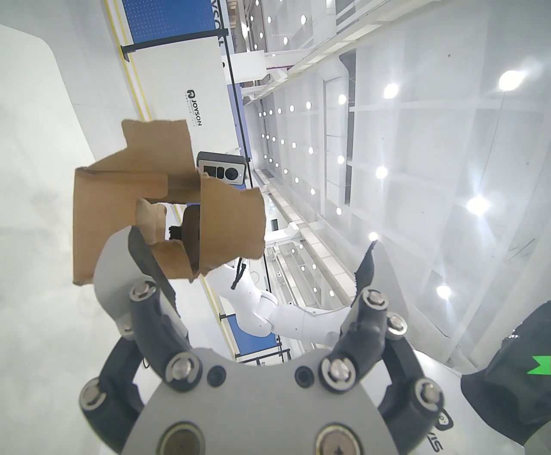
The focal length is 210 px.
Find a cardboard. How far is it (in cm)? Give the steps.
Location: (117, 191)
Opposite edges: (162, 120), (170, 278)
Span in pixels = √((170 − 162)² + (278 − 120)²) = 158 px
True span ≈ 10.3 cm
Distance from the camera = focal length × true span / span in pixels = 210 × 10.3 / 158 = 13.7 cm
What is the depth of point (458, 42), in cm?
276.5
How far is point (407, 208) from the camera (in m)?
4.320
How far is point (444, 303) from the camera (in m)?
4.073
